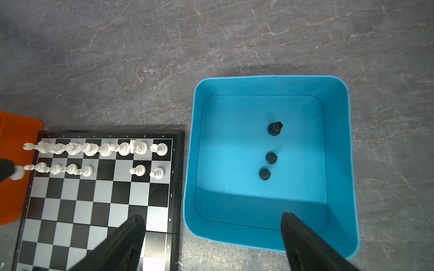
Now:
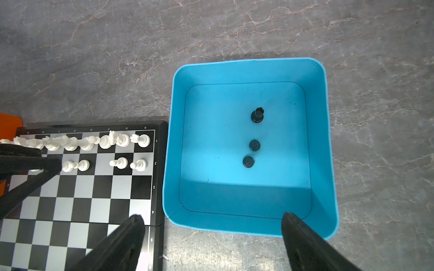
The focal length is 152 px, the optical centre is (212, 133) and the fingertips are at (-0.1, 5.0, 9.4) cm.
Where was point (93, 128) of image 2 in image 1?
[111, 135]
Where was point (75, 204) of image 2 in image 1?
[95, 208]
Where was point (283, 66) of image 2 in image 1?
[303, 82]
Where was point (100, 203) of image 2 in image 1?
[118, 208]
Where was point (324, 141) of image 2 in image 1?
[345, 156]
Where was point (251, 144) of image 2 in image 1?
[267, 157]
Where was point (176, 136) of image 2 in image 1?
[195, 147]
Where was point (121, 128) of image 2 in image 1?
[139, 135]
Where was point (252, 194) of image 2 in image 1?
[268, 206]
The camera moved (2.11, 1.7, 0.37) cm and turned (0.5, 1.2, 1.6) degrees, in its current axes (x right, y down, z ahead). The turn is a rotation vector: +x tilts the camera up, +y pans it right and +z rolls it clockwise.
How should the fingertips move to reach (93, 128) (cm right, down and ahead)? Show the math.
Match in image 1: (111, 135)
Lens distortion: small, but non-square pixels can throw off triangulation
Depth ≈ 24.7 cm
Right of the camera = (x − centre x) × depth / focal length = (93 − 212) × 24.7 / 152 = -19.3 cm
Down from the camera = (y − centre y) × depth / focal length = (128 − 133) × 24.7 / 152 = -0.8 cm
From the fingertips = (right, down, depth) − fingertips = (-19.3, -0.8, 24.7) − (-0.1, 5.0, 9.4) = (-19.2, -5.8, 15.3) cm
Would the fingertips close on that exact spot? no
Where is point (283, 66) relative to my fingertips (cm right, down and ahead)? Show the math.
Match in image 1: (303, 82)
Lens distortion: small, but non-square pixels can throw off triangulation
Depth ≈ 19.0 cm
Right of the camera ≈ 8.9 cm
Down from the camera ≈ -8.0 cm
From the fingertips = (right, down, depth) − fingertips = (8.9, -8.0, 19.0) − (-0.1, 5.0, 9.4) = (9.0, -13.0, 9.6) cm
Would the fingertips close on that exact spot? no
